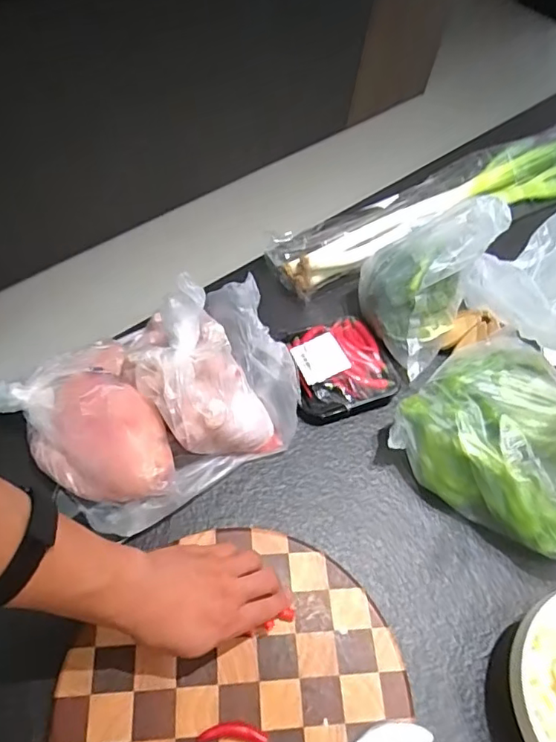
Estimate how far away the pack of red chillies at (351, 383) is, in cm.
71.0
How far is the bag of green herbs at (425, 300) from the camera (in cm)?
68.6
